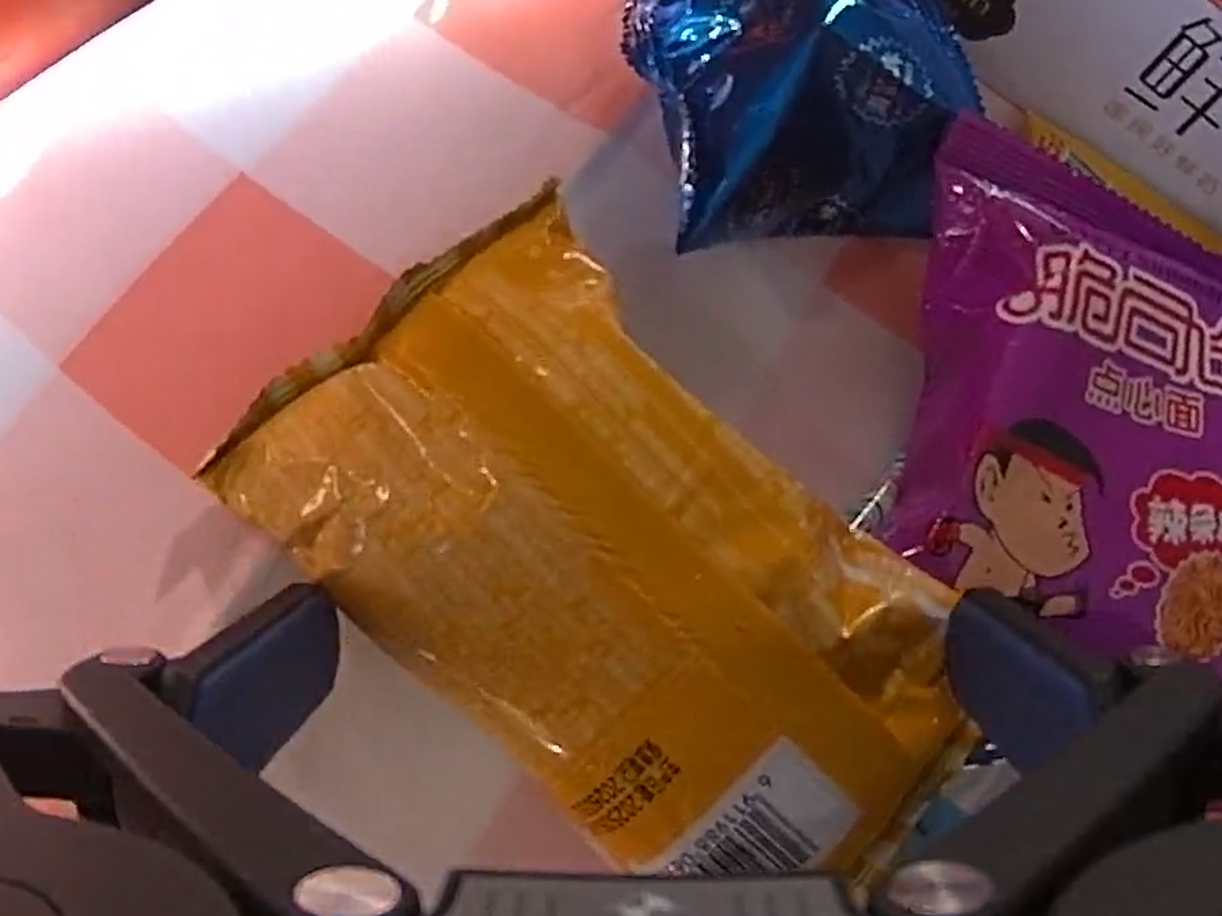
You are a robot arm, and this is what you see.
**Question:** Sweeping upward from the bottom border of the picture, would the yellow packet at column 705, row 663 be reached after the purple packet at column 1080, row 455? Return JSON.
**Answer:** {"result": "no"}

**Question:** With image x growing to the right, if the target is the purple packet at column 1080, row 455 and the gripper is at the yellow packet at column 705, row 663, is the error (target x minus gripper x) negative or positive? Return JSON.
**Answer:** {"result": "positive"}

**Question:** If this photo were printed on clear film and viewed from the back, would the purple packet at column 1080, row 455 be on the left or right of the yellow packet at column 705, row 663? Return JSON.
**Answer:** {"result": "left"}

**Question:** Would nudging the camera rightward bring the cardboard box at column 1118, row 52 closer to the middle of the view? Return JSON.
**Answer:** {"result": "yes"}

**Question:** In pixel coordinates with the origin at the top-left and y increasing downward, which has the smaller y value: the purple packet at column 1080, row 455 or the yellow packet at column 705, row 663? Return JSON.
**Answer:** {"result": "the purple packet"}

